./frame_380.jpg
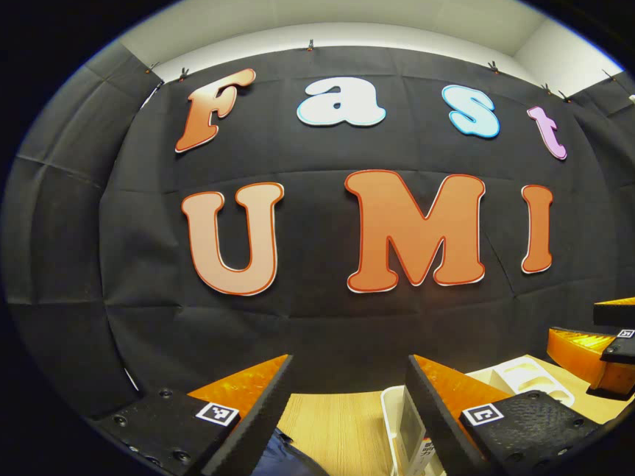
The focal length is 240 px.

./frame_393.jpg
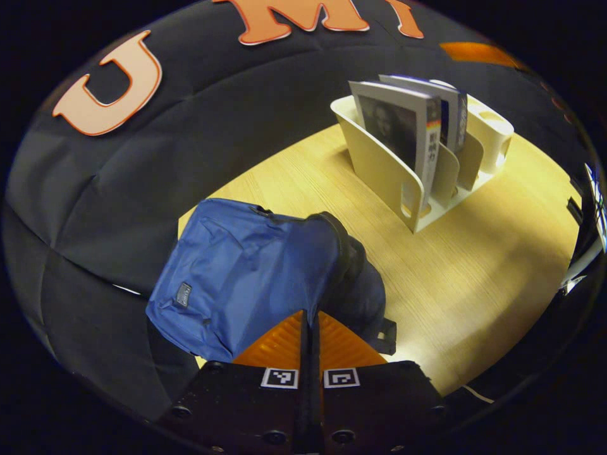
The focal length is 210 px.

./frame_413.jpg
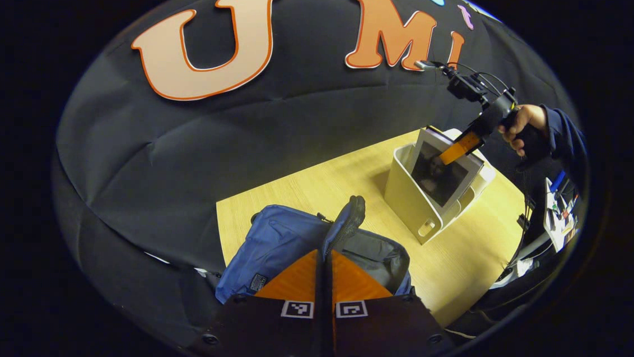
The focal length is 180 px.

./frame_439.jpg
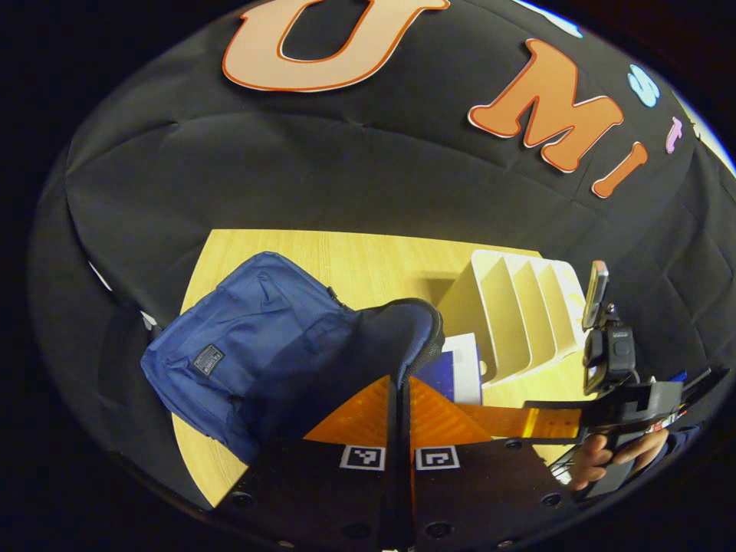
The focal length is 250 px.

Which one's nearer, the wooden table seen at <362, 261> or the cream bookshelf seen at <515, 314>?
the cream bookshelf
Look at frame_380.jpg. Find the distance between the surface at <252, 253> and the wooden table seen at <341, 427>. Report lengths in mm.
576 mm
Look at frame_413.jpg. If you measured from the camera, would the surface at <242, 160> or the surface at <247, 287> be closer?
the surface at <247, 287>
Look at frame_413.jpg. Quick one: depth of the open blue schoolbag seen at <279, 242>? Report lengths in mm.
380 mm
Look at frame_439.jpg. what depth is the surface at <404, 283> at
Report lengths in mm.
579 mm
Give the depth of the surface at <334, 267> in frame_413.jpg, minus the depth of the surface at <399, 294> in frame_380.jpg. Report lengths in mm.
-428 mm
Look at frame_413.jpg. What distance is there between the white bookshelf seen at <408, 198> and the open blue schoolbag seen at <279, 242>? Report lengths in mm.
351 mm
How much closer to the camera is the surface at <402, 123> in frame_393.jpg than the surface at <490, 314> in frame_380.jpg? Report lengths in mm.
289 mm
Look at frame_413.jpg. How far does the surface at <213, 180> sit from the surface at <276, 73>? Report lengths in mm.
398 mm
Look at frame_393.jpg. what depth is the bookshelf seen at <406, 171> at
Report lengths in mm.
231 mm
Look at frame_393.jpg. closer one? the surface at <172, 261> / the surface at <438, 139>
the surface at <438, 139>
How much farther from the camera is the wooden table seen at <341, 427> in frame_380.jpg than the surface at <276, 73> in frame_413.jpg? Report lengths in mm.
98 mm
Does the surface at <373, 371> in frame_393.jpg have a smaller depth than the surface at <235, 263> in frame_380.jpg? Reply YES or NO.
YES
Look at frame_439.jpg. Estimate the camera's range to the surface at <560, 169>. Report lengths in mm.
413 mm
